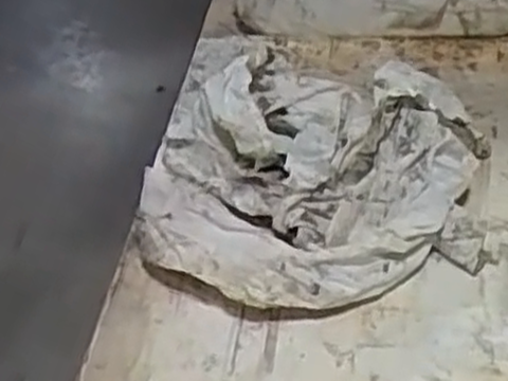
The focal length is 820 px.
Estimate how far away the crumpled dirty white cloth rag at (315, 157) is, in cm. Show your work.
Opposite edges: (143, 176), (488, 176)
Real size ≈ 20.7 cm
Apparent size = 488 - 143 = 345 px
Distance = focal length * real size / apparent size = 820 * 20.7 / 345 = 49.2 cm
